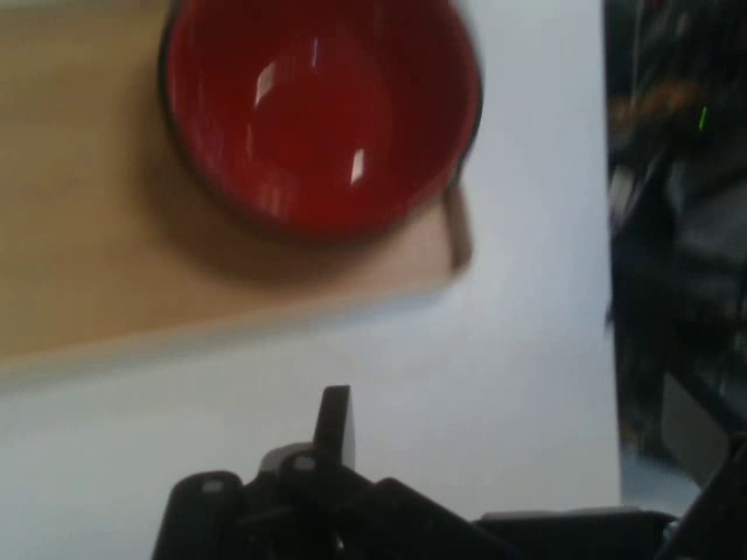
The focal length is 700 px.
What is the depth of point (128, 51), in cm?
39.3
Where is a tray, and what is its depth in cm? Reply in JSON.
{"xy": [118, 251], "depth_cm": 37.6}
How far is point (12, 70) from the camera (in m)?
0.382
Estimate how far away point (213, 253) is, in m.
0.384
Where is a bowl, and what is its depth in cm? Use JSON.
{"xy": [325, 113], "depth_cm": 39.4}
